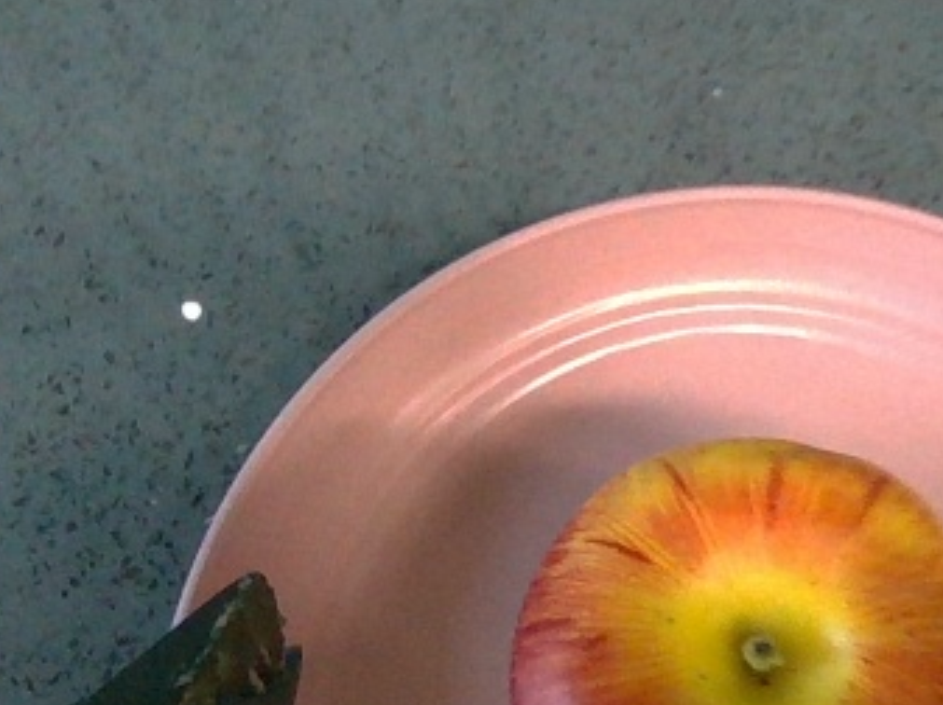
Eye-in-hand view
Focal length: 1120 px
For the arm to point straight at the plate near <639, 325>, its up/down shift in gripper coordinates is 1.6 in down.
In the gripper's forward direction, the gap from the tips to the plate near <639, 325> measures 4.9 in.
